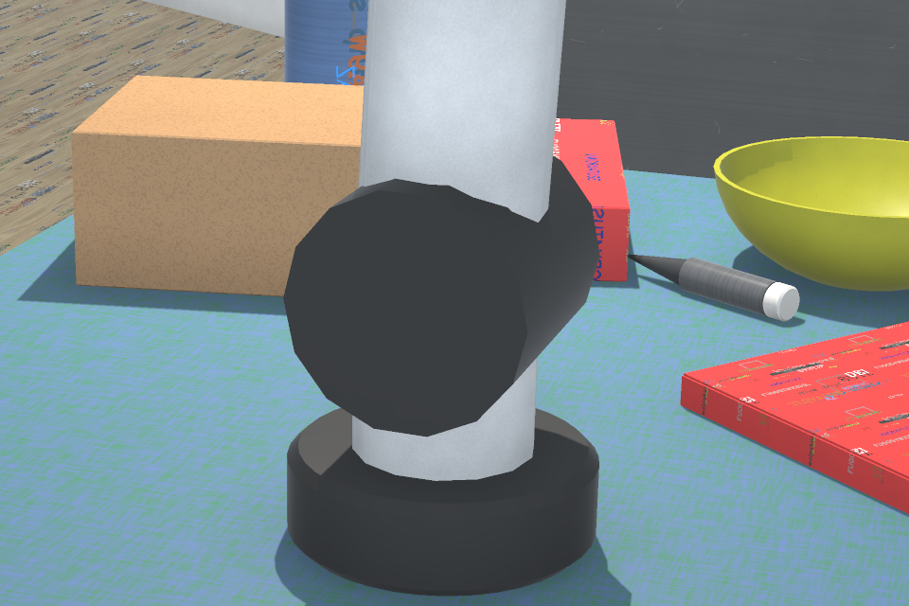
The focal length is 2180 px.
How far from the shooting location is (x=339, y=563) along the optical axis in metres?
0.765

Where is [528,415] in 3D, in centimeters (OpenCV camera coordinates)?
(2.7, 4.0, 78.1)

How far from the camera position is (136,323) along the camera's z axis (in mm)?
1027

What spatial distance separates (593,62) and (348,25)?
318 millimetres

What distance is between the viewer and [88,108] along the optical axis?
14.141ft

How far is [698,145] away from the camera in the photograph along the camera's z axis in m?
1.508

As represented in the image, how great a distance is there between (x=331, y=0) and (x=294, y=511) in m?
0.511

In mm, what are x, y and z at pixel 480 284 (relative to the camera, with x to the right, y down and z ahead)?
(9, -6, 723)

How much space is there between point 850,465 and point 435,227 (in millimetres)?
230

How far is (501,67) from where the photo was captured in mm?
722

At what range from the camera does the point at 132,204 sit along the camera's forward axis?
1062mm

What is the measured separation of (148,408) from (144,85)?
280mm

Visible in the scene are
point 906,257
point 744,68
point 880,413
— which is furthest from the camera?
point 744,68

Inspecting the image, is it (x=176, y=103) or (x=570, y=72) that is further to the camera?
(x=570, y=72)

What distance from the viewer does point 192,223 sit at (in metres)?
1.062

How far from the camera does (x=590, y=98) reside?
152.0 centimetres

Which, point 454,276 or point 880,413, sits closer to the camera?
point 454,276
